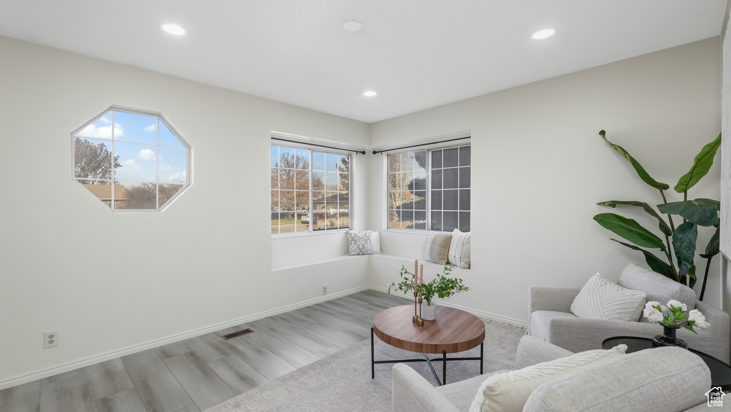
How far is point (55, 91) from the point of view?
8.82 ft

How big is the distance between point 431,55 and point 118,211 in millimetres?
3040

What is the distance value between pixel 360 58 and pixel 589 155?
7.51 feet

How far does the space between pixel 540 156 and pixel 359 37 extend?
220cm

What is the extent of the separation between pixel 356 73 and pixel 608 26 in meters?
1.99

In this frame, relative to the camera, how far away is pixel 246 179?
3.86 meters

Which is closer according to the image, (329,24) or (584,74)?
(329,24)

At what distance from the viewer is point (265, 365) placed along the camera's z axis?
9.16 ft

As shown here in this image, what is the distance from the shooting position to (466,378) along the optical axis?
8.49ft

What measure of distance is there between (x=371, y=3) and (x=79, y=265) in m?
3.05

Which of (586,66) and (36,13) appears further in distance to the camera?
(586,66)

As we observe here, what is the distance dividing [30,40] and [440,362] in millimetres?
4065

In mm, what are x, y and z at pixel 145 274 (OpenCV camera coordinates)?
(-2026, 633, 3117)

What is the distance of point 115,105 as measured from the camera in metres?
2.98

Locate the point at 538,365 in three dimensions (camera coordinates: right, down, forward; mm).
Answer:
(594, 547, 1167)

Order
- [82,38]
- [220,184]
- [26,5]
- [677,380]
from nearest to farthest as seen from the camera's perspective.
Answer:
[677,380] < [26,5] < [82,38] < [220,184]

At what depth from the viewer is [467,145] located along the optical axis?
4.54m

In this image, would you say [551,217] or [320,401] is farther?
[551,217]

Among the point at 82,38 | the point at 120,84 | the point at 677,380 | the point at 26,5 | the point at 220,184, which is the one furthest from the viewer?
the point at 220,184

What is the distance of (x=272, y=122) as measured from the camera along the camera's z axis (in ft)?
13.4

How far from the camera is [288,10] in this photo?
7.19 feet

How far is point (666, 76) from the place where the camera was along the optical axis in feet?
9.13

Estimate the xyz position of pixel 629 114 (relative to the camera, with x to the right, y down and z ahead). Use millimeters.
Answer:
(2296, -799, 2953)
